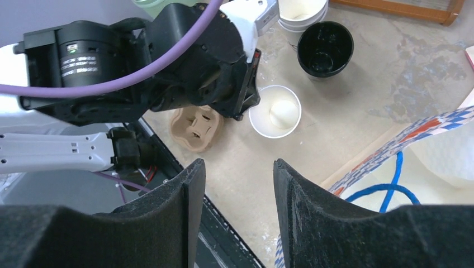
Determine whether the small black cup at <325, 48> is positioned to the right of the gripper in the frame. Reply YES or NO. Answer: YES
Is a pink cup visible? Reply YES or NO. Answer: NO
